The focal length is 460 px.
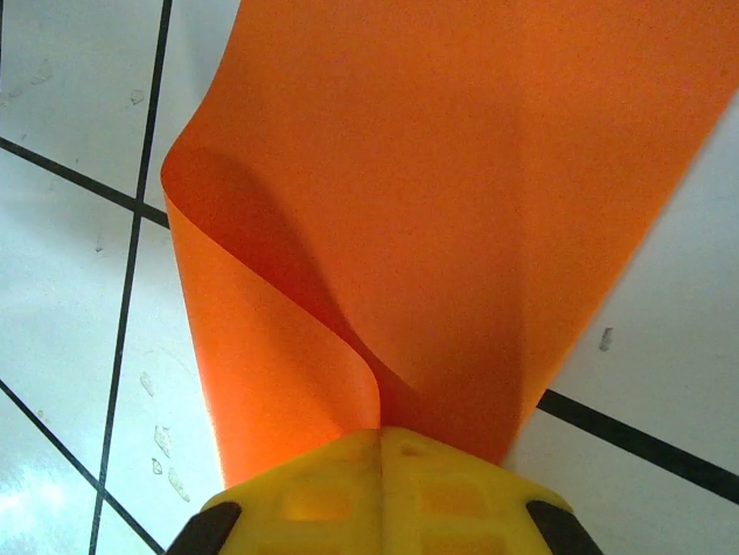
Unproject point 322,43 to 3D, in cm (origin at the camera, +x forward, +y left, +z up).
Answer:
(9.6, 1.0, 4.8)

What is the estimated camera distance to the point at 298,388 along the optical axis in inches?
4.04

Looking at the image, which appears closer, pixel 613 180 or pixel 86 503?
pixel 613 180

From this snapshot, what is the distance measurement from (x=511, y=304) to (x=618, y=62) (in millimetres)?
40

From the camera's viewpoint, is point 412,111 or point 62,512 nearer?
point 412,111

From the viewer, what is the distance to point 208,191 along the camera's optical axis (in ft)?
0.372

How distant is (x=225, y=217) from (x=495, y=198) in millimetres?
65

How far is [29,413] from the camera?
183mm

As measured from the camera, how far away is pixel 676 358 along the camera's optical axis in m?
0.067

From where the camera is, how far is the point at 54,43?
0.152 meters

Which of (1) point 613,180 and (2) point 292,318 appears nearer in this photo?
(1) point 613,180

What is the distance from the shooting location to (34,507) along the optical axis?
0.188 m

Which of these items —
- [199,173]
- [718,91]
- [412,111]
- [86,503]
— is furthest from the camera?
[86,503]

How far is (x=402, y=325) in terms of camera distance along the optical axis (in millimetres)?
90

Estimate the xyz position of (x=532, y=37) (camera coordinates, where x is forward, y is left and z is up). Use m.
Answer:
(0.074, -0.026, 0.039)

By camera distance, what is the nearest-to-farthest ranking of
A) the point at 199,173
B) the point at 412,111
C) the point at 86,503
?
the point at 412,111, the point at 199,173, the point at 86,503

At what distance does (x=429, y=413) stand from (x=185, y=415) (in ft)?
0.253

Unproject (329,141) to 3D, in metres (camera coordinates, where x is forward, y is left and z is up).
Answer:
(0.096, 0.008, 0.028)

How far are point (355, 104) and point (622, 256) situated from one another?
5.7 centimetres

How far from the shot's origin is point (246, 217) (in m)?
0.109

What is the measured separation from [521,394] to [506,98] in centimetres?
5.0

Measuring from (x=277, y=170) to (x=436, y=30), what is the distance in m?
0.044

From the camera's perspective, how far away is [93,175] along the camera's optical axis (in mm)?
146
